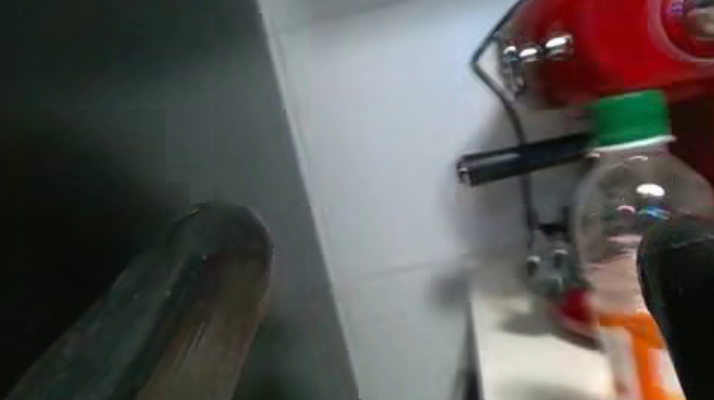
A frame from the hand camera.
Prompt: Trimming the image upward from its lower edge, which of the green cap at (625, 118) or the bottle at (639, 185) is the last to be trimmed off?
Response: the green cap

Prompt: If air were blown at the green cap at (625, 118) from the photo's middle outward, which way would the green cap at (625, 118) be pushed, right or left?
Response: right

